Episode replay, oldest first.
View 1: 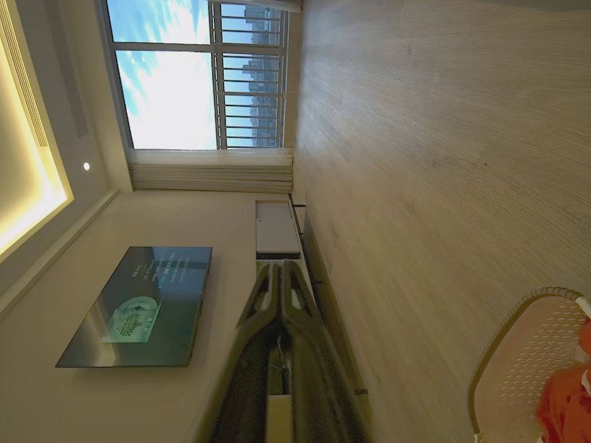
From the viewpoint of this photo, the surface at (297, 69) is 3.63 m away.
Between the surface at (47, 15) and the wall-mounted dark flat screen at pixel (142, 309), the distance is 3.25 m.
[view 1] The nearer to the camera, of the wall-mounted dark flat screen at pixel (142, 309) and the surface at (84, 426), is the surface at (84, 426).
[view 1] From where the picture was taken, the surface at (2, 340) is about 1.89 m away.
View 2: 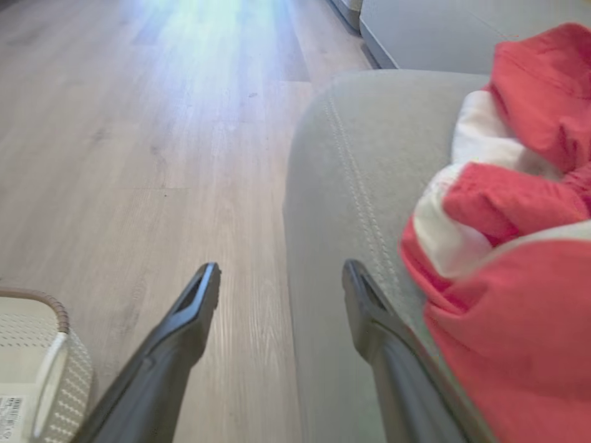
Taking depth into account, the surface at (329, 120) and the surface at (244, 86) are 0.88 m apart.
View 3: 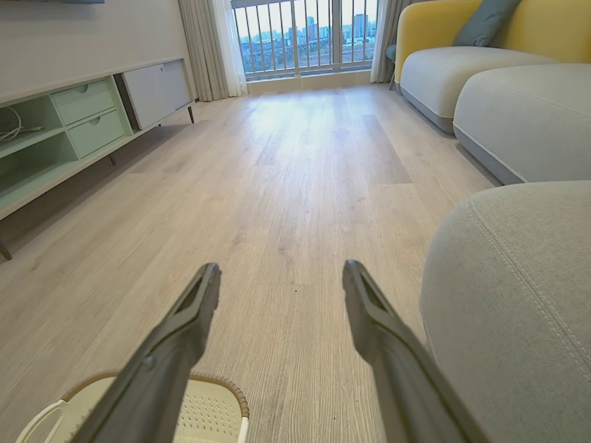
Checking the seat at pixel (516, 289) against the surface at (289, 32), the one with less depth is the seat at pixel (516, 289).
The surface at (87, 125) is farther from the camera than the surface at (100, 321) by 0.66 m.
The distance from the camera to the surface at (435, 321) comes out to 0.49 m.
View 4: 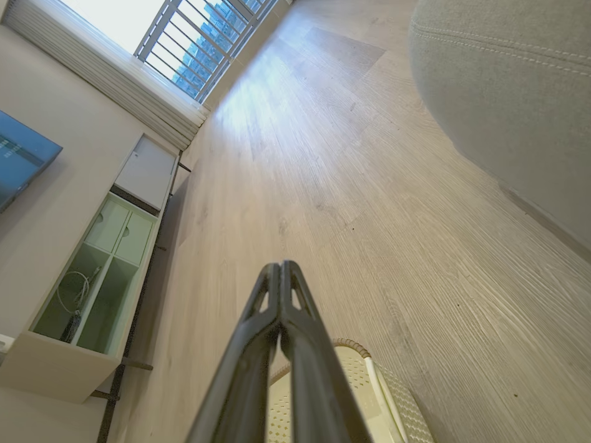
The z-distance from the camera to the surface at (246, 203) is 1.44 m.
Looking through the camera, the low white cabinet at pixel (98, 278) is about 1.41 m away.
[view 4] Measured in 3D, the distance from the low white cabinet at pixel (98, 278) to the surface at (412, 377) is 1.43 m.
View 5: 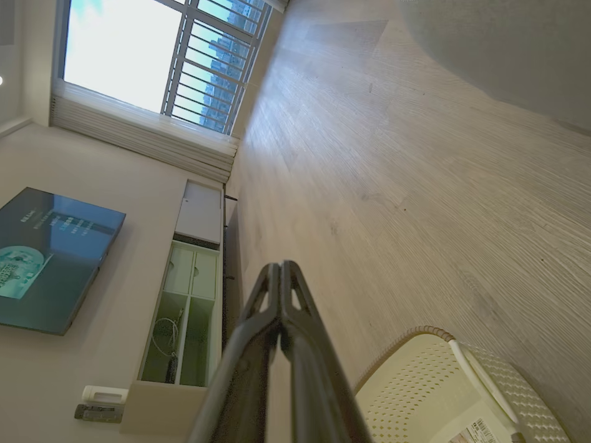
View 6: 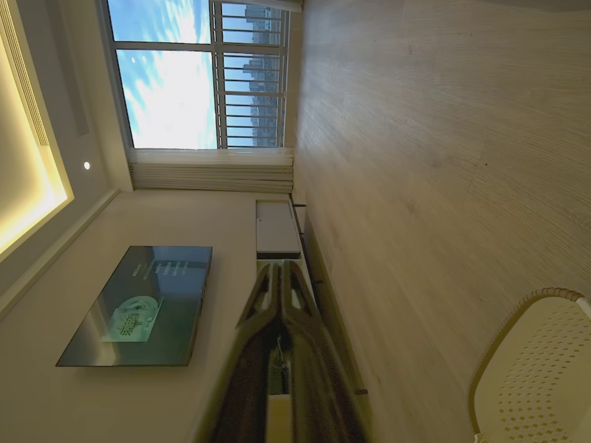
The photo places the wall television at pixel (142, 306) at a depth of 2.03 m.
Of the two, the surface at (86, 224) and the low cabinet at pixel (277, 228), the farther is the surface at (86, 224).
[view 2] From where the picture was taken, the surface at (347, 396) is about 0.21 m away.
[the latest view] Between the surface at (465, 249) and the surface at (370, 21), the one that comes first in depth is the surface at (465, 249).
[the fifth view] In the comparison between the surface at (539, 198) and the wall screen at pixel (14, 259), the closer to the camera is the surface at (539, 198).
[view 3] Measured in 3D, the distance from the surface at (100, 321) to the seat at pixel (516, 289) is 0.90 m.
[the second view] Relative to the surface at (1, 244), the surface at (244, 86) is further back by 0.54 m.
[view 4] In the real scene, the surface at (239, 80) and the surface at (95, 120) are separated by 1.50 m, point to point.
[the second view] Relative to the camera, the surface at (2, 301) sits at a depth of 0.37 m.
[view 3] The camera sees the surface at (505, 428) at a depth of 0.29 m.
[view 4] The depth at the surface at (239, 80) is 3.34 m.
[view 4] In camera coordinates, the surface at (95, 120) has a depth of 2.88 m.
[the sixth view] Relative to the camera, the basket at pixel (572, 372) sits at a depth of 0.46 m.
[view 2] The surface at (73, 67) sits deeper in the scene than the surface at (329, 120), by 0.76 m.
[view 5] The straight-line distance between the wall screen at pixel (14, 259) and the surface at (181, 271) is 0.96 m.
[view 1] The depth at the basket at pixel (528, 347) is 0.45 m.
